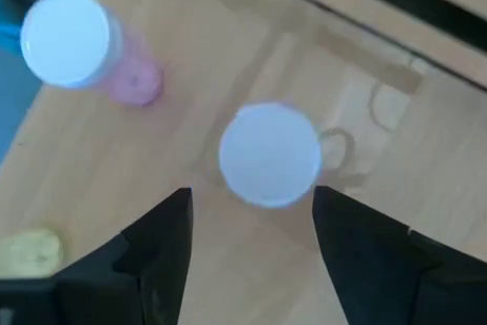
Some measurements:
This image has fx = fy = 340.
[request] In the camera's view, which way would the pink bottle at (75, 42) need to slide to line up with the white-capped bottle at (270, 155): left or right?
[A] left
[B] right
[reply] B
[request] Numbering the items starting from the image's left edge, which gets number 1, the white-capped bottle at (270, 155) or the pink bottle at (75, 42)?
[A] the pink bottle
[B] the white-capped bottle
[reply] A
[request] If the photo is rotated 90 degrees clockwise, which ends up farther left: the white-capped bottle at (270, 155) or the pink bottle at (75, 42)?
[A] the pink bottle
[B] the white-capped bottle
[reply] B
